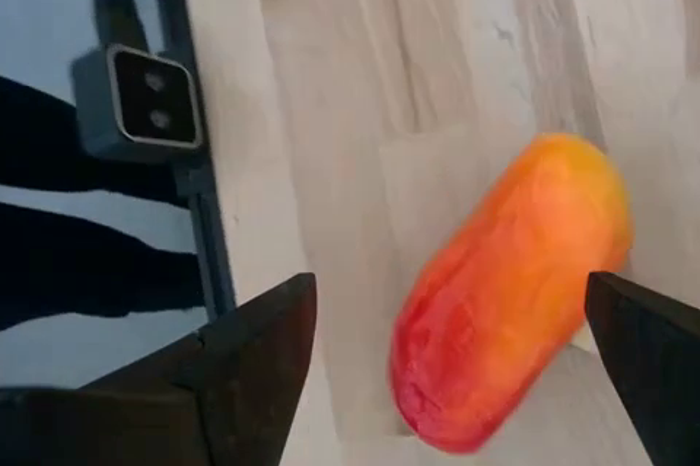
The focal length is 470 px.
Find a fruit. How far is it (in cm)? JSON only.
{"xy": [492, 315], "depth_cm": 14.8}
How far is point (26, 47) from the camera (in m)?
1.458
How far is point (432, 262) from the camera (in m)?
0.165
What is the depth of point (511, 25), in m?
0.195
